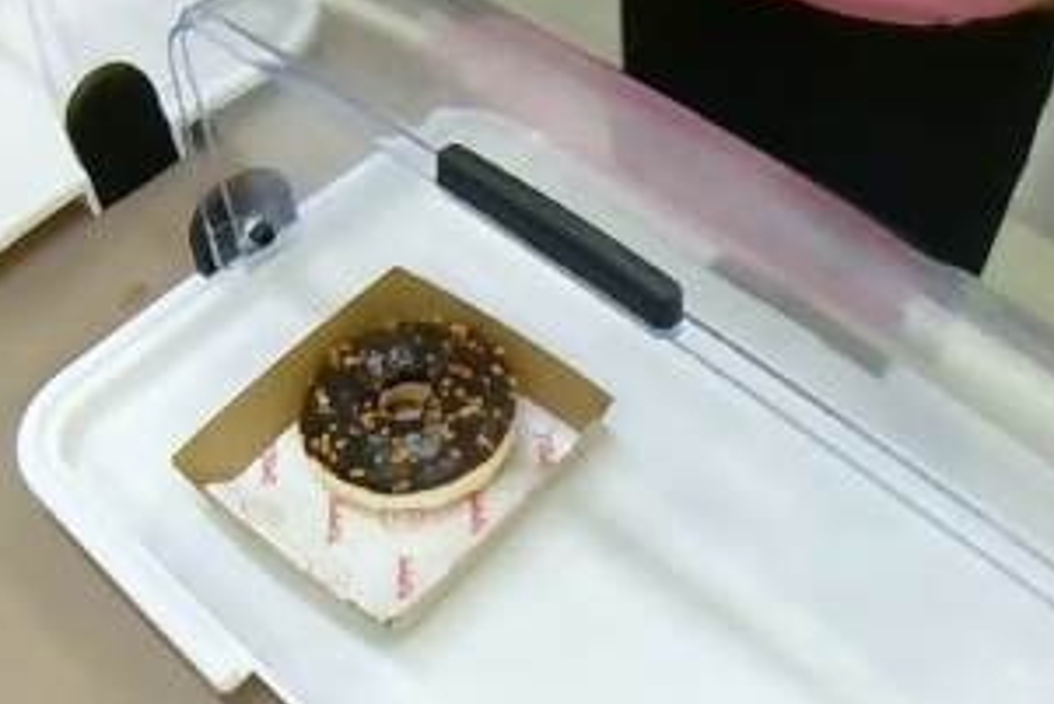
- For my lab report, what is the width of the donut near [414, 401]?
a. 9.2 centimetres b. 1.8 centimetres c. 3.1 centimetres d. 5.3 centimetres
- a
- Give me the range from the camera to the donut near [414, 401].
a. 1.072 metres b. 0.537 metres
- b
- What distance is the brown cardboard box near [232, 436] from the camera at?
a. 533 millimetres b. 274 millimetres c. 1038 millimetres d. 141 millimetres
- a
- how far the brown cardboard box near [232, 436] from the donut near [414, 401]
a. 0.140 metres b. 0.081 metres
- b
